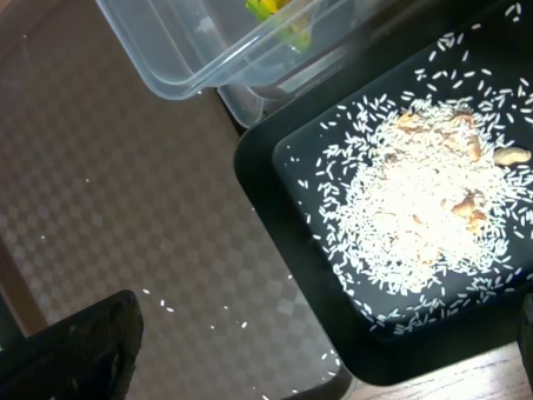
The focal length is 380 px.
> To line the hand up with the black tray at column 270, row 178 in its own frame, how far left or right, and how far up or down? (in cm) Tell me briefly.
You'd move 4.1 centimeters left and 3.8 centimeters down.
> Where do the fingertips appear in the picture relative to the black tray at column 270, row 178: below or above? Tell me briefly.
In the picture, the fingertips are below the black tray at column 270, row 178.
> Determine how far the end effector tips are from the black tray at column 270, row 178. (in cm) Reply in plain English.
Straight-line range from the fingertips to the black tray at column 270, row 178: 19.1 centimeters.
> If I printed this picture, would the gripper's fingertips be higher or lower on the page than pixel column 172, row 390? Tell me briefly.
The gripper's fingertips are higher in the picture.
